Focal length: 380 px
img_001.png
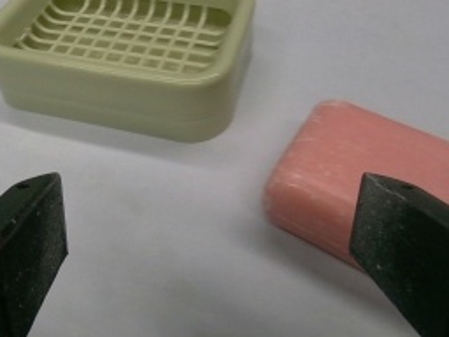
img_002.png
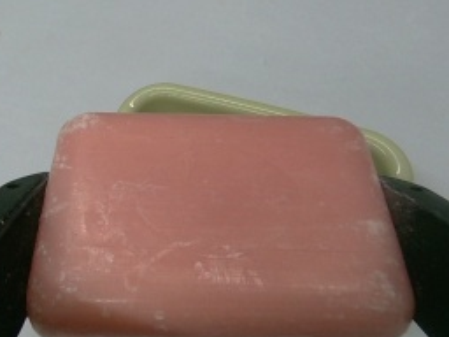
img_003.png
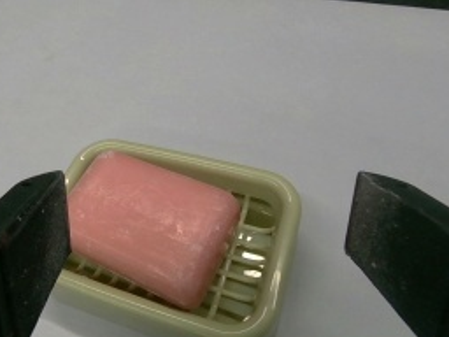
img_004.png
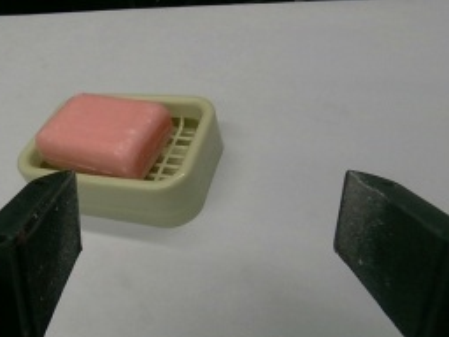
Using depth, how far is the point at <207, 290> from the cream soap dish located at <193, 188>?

~5.7cm

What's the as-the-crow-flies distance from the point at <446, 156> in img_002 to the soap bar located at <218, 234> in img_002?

~14.9cm

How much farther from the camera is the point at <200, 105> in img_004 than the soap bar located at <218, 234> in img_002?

17.3cm

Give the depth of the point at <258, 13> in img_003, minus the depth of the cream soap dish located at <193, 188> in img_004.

10.8cm

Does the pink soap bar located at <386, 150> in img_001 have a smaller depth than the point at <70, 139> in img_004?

yep

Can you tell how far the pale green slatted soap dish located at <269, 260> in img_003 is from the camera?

~16.9cm

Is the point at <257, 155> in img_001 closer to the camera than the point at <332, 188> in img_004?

yep

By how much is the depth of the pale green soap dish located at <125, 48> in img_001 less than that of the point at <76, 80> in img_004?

16.6cm

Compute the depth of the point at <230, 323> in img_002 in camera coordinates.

~6.9cm

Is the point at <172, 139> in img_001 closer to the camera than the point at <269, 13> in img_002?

yep

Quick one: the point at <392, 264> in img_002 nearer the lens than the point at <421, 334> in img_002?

yep

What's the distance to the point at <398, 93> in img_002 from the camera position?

~20.3cm

